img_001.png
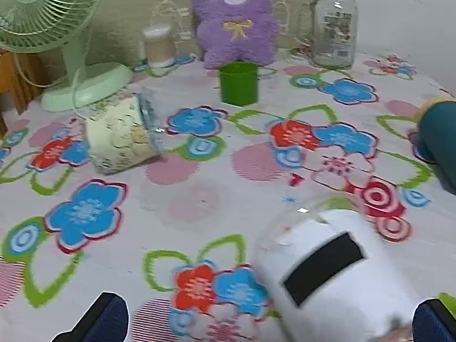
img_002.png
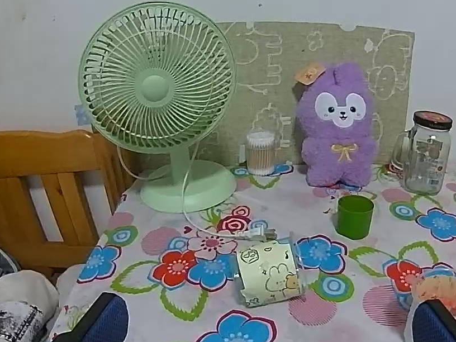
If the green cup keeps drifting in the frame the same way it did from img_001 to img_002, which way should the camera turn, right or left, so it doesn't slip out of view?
right
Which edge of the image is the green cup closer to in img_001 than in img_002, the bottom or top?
top
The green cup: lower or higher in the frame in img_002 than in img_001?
lower
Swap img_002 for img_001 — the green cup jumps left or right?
left
